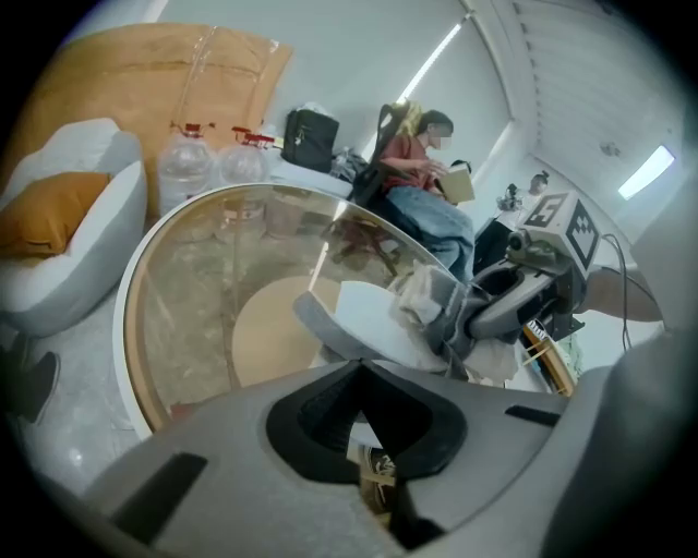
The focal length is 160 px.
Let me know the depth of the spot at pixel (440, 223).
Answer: 83.1 centimetres.
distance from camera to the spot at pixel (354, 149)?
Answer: 117.9 centimetres.
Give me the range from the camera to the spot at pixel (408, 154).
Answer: 87.3 centimetres.
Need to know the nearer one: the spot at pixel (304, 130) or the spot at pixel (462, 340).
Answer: The spot at pixel (462, 340).
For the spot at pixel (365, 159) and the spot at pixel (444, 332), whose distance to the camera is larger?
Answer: The spot at pixel (365, 159).
